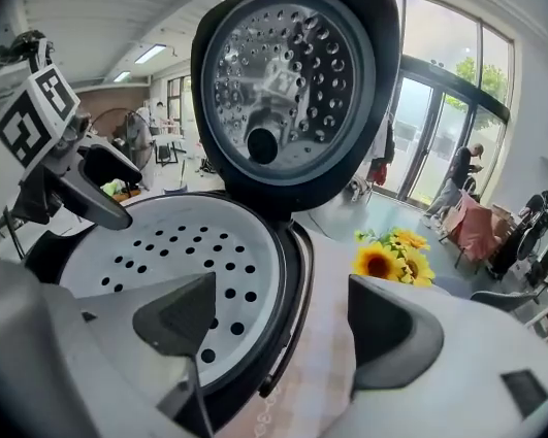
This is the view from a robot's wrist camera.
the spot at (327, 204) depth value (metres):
2.2
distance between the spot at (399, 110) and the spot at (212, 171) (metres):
3.9
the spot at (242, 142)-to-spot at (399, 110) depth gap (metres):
1.7
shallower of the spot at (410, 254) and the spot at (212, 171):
spot at (410, 254)
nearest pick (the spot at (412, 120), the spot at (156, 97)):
spot at (412, 120)
